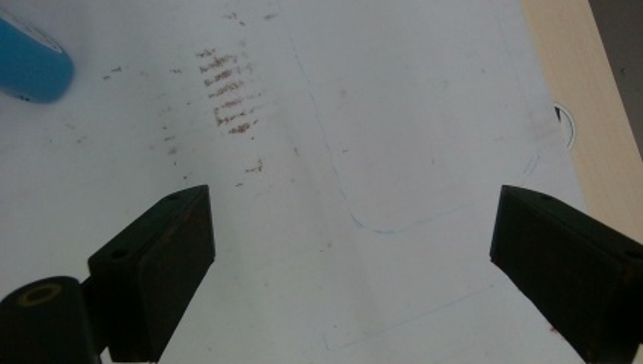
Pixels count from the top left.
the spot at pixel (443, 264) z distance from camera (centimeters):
27.4
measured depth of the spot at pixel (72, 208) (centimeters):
24.4
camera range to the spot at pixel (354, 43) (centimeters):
27.1
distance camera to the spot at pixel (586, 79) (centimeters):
31.3
